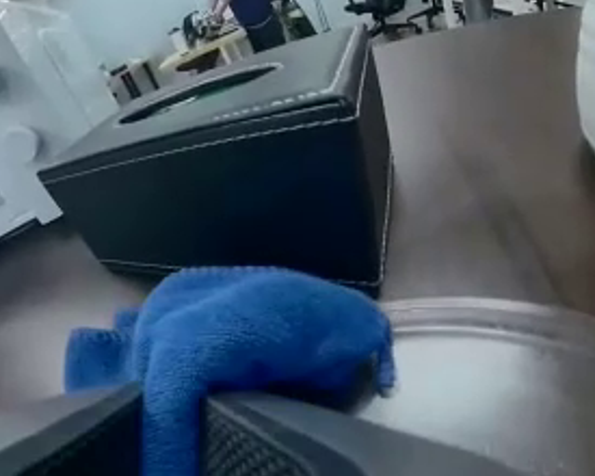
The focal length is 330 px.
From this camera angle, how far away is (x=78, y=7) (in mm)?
3202

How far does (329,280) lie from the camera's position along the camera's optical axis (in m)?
0.160

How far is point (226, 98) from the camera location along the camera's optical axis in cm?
13.8

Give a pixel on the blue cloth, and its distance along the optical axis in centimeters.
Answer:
(234, 332), 9.9 centimeters

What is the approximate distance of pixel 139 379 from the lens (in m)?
0.092

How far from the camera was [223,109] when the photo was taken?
0.413 feet

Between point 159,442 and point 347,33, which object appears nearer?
point 159,442

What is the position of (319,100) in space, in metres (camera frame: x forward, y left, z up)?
(0.106, -0.009, 0.044)

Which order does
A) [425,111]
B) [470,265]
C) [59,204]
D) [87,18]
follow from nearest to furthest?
1. [470,265]
2. [59,204]
3. [425,111]
4. [87,18]

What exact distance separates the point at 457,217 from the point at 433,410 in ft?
0.355

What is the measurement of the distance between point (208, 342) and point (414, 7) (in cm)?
435.4

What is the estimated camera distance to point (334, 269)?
0.154m

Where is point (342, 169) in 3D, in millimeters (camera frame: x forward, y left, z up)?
(119, -17, 24)

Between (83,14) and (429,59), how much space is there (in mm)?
5052

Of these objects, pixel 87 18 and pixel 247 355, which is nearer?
pixel 247 355

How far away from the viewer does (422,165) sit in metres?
0.229

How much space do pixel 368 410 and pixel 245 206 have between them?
9.5cm

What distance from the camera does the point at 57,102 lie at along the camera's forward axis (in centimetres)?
24.9
